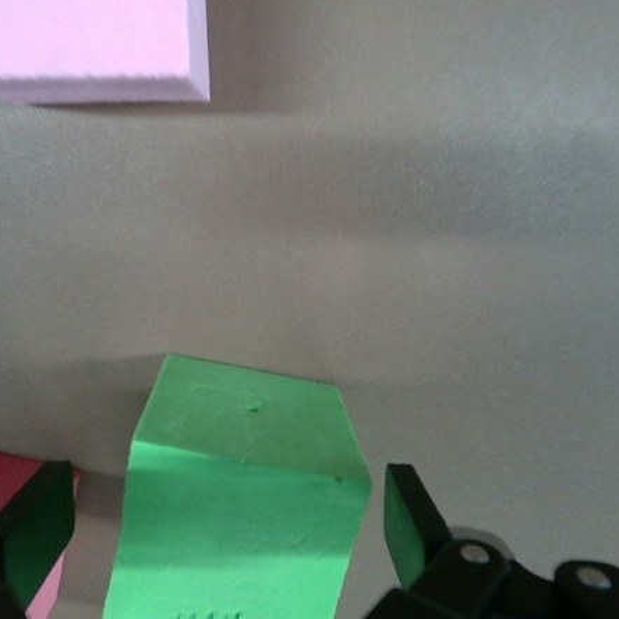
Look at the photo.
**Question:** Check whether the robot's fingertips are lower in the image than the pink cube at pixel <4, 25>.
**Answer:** yes

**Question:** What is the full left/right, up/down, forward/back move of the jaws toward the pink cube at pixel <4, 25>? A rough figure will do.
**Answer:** left 4 cm / up 12 cm / back 5 cm

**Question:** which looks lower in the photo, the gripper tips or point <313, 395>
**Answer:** the gripper tips

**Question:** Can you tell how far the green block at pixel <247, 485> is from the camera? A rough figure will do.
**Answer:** 13 cm

